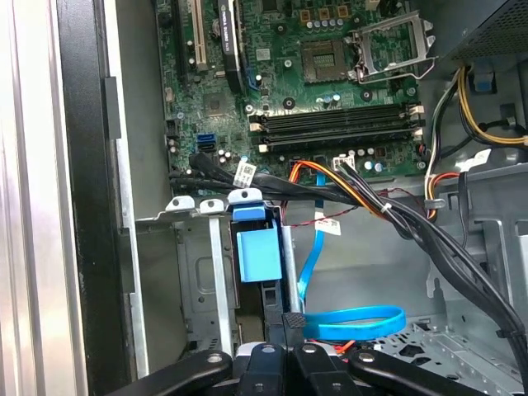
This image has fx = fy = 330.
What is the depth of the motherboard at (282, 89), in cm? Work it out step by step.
Physical span ≈ 24.1 cm
Opposite edges: (163, 89), (416, 89)
Span in the image = 416 − 163 = 253 px
Depth = focal length × physical span ÷ span in the image = 330 × 24.1 ÷ 253 = 31.4 cm
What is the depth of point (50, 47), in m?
0.156
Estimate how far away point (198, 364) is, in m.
0.103
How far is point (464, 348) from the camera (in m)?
0.264
